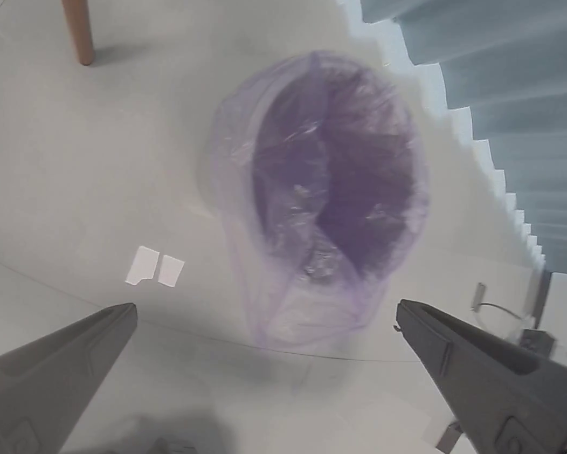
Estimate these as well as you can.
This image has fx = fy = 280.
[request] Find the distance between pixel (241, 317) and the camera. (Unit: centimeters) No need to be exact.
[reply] It's about 50 centimeters away.
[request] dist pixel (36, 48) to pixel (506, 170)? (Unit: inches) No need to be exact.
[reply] Roughly 56 inches in a straight line.
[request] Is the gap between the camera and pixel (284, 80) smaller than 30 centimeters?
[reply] yes
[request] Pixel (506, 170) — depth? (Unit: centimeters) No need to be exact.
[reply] Approximately 94 centimeters.
